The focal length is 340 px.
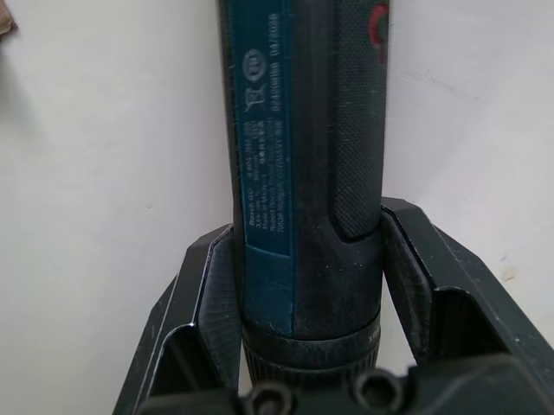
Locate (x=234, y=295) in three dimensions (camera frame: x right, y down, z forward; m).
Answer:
(-0.011, 0.022, 0.084)

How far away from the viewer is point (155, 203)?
0.100 meters

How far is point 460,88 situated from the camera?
0.088m

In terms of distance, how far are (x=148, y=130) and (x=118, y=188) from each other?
2.1 cm

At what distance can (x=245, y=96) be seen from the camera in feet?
0.218

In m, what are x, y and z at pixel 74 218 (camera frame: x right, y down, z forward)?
(-0.064, 0.004, 0.105)

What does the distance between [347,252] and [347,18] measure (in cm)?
4.6

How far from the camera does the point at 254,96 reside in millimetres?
65

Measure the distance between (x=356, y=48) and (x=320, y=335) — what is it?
61mm

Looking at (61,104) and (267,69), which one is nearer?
(267,69)

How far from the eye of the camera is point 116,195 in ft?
0.332

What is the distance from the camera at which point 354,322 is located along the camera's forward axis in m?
0.078

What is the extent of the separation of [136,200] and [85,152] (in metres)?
0.020

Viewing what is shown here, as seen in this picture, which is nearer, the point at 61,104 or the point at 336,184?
the point at 336,184

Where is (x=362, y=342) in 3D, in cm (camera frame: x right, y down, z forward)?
(2.0, 3.3, 8.1)

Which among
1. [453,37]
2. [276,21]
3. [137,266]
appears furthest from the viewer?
[137,266]

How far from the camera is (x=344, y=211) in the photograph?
71 mm

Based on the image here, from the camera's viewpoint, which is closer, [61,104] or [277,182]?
[277,182]

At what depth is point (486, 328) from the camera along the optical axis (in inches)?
2.24

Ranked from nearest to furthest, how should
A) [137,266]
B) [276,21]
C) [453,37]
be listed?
[276,21] < [453,37] < [137,266]

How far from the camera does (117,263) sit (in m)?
0.109

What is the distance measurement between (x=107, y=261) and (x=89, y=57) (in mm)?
61

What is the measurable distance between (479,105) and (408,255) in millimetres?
50
